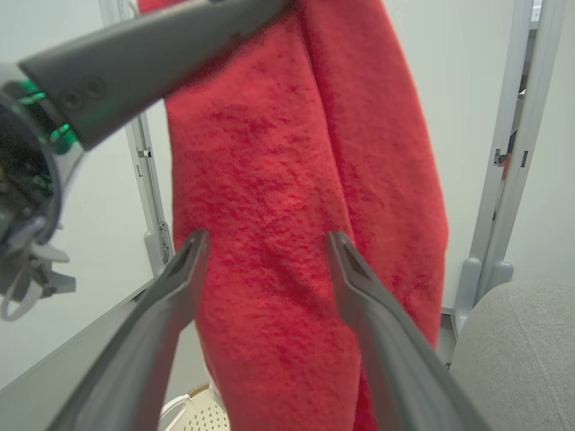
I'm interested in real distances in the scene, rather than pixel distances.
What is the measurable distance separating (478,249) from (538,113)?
1.048 feet

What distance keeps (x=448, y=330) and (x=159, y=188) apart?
3.250 ft

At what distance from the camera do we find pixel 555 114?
62.2 cm

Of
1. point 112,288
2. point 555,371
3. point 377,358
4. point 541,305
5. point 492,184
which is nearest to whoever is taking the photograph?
point 377,358

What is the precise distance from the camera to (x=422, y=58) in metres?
0.658

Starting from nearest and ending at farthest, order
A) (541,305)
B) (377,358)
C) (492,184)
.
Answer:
1. (377,358)
2. (541,305)
3. (492,184)

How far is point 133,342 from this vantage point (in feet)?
0.205

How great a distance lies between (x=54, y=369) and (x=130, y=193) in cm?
52.1

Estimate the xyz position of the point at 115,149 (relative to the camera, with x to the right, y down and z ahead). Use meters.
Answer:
(-0.483, -0.186, 0.776)

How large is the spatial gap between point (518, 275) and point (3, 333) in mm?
1184

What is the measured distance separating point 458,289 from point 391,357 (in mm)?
855

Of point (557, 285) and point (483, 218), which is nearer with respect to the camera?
point (557, 285)

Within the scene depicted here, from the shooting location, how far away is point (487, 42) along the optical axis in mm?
617

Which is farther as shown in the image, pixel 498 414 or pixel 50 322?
pixel 50 322

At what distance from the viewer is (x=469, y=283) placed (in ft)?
2.545

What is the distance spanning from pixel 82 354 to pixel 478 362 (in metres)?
0.929

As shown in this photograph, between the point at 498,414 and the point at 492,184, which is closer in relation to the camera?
the point at 498,414

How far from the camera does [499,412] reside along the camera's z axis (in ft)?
1.141

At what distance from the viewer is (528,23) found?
0.589 meters

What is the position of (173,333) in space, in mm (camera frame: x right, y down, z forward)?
(-30, 31, 74)

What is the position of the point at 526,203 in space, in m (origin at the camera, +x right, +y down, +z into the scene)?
(0.525, -0.027, 0.690)

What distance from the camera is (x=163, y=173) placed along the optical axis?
3.153 ft

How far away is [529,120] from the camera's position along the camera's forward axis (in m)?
0.639
